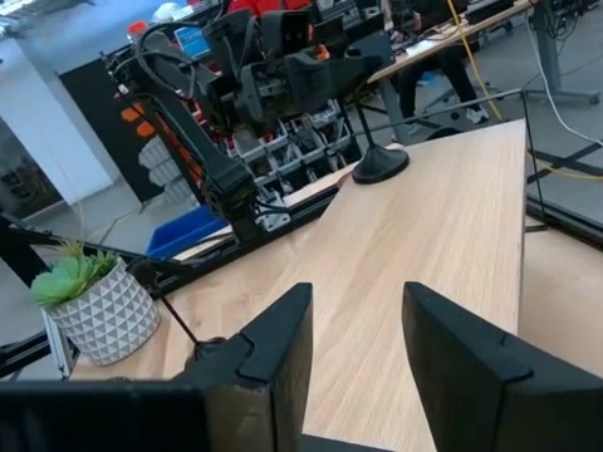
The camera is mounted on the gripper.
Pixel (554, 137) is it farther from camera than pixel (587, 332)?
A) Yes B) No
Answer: A
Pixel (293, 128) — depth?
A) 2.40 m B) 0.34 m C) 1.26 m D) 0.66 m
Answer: A
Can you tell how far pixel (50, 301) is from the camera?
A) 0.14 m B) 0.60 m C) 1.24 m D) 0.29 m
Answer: B
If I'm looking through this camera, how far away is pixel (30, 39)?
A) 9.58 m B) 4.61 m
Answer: B
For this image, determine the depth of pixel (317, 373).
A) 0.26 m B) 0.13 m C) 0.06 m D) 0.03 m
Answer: A
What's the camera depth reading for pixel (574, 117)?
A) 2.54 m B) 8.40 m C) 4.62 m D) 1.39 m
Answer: A
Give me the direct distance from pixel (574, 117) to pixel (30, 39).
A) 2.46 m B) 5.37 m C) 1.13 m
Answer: B
